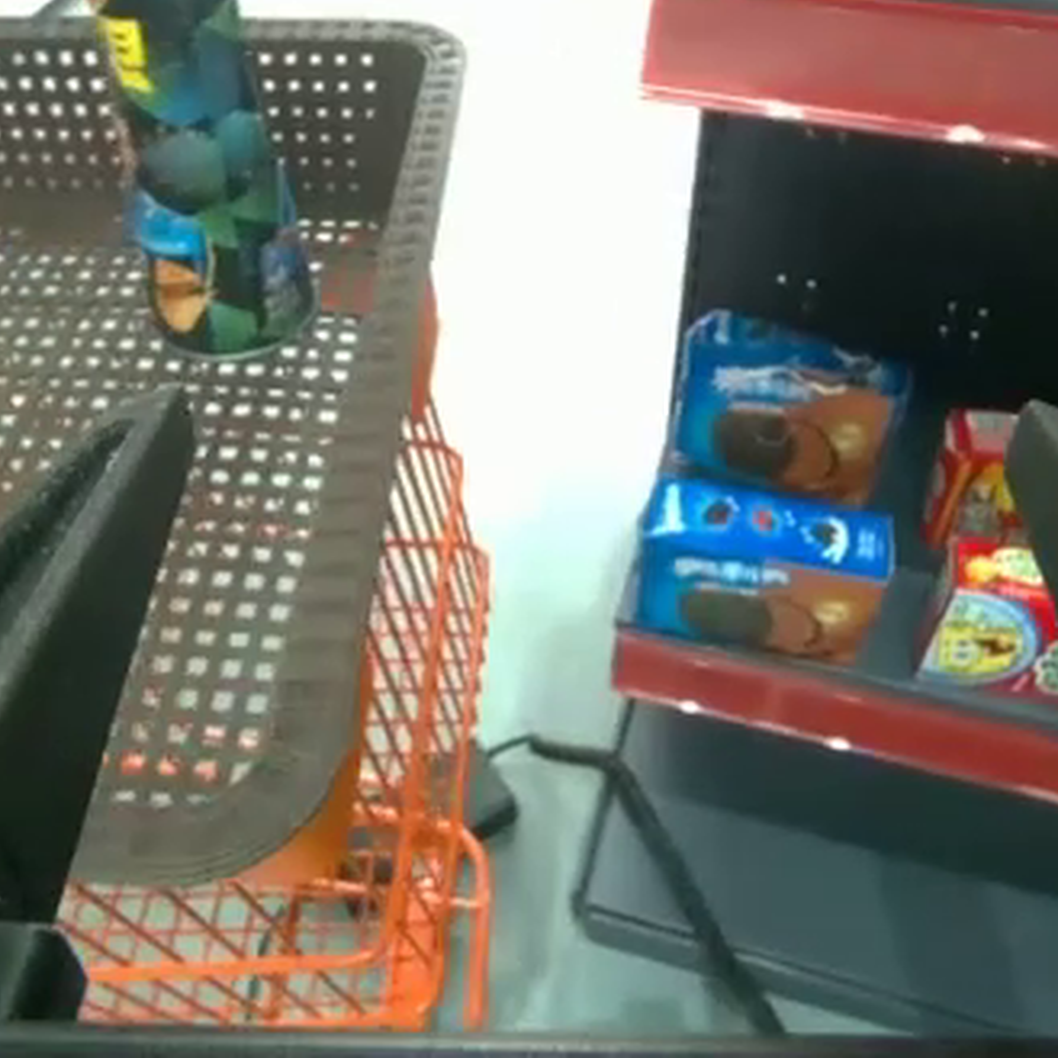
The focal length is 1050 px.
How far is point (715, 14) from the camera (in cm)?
34.4
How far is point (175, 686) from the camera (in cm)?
33.1
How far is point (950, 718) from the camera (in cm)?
59.0
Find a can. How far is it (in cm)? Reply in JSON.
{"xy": [226, 271], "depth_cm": 39.3}
